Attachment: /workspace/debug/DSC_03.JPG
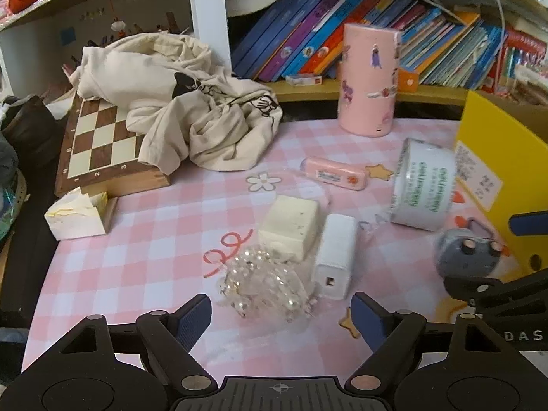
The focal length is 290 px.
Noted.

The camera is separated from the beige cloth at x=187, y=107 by three hundred millimetres.
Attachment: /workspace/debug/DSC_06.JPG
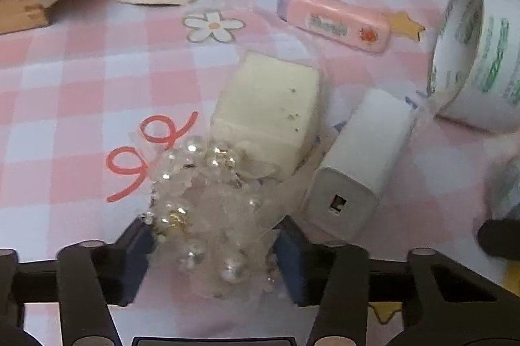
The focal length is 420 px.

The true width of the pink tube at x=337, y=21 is twenty-six millimetres.
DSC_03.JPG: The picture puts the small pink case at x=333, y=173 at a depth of three hundred twelve millimetres.
